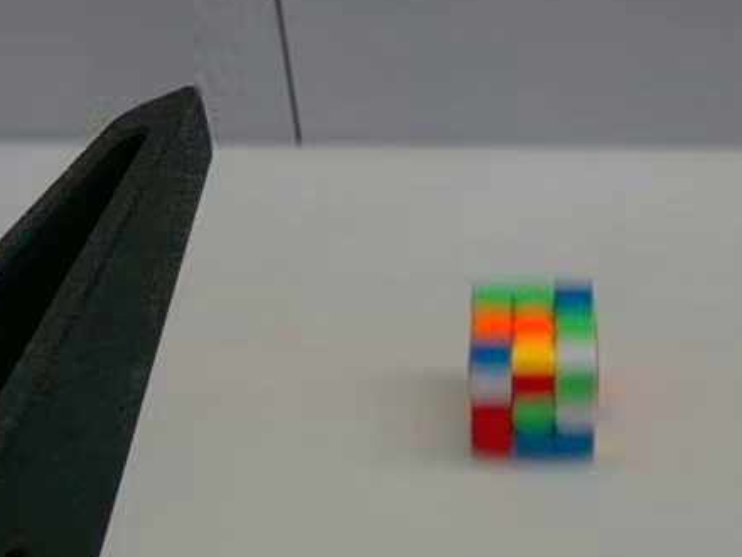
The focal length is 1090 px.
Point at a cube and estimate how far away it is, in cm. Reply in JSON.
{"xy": [537, 346], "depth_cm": 49.2}
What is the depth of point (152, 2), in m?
0.664
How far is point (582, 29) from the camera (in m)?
0.665
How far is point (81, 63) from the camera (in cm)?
69.2
